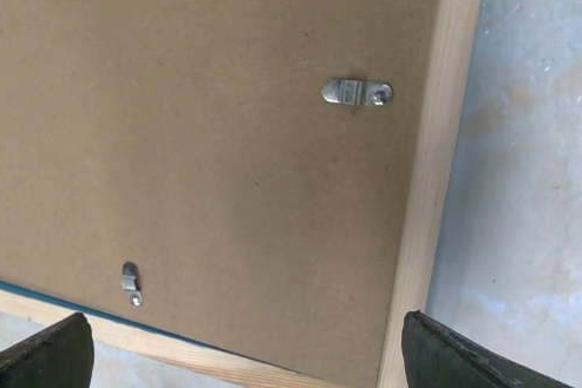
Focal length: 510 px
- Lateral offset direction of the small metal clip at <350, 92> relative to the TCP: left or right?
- Right.
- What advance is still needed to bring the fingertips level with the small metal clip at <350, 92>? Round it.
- 0.07 m.
